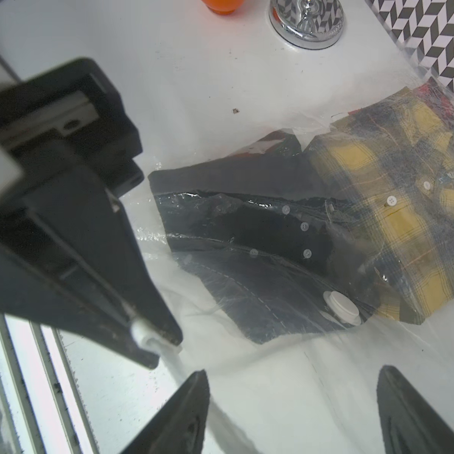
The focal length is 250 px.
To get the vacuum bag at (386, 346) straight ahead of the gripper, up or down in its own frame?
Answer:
Down
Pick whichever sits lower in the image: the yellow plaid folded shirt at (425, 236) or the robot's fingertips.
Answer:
The robot's fingertips
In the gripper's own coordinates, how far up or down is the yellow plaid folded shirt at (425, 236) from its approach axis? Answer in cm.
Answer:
Down by 6.9 centimetres
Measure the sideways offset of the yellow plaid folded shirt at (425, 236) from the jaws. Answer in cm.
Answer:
Right by 20.9 centimetres
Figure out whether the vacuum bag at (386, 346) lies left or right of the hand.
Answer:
Right
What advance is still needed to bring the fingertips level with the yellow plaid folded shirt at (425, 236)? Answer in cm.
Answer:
23.7 centimetres
